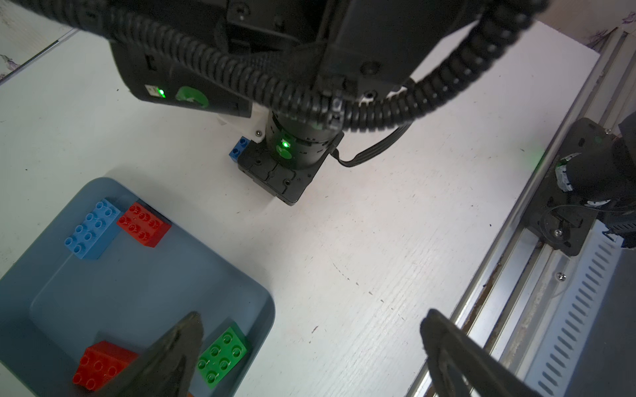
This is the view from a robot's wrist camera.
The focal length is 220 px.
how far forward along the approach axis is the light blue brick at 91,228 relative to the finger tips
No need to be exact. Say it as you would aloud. Six inches
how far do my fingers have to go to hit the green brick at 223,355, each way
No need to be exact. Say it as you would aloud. Left by four inches, down by six inches, forward by three inches
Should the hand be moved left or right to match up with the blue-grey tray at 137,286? Left
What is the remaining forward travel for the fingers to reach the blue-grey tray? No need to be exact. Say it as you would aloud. Five inches
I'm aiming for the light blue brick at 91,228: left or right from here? Left
